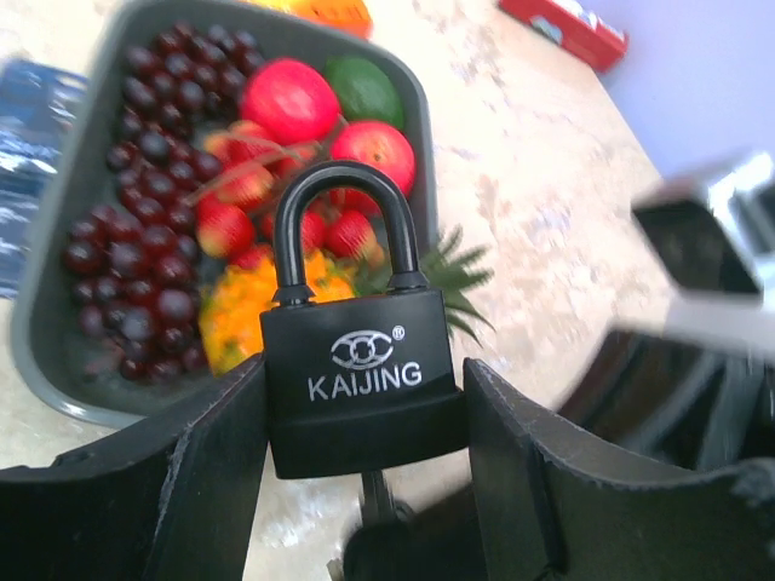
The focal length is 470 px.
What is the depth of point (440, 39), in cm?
56.9
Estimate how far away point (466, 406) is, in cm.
13.6
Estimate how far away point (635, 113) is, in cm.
67.8
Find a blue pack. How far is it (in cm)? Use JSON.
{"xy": [41, 96], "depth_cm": 36.2}
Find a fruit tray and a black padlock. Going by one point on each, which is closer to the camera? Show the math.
Fruit tray: at (52, 354), depth ≈ 27.2 cm
Black padlock: at (367, 398), depth ≈ 12.9 cm
Compare the depths: 12.9 < 27.2
Answer: black padlock
